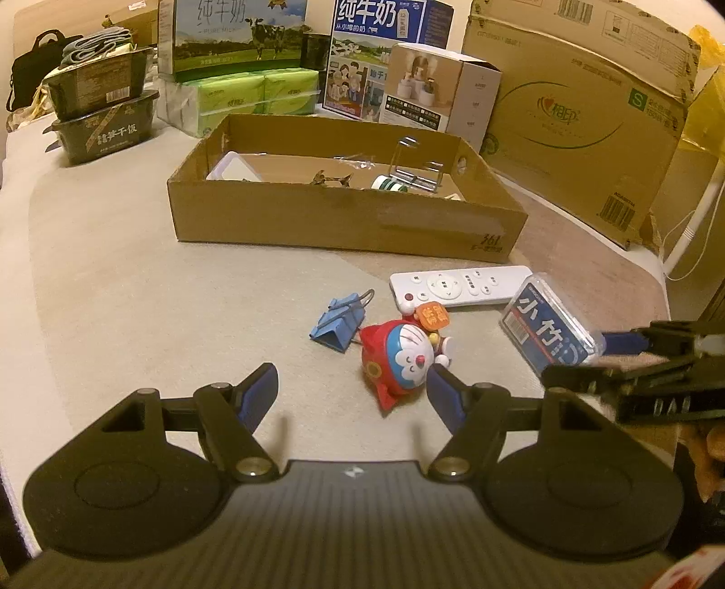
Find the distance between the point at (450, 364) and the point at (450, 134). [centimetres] 34.8 cm
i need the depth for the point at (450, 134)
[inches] 17.2 in
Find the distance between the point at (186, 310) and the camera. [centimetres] 23.6 cm
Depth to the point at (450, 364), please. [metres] 0.236 m
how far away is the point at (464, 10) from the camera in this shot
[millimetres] 709 mm
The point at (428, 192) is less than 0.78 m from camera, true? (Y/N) Y
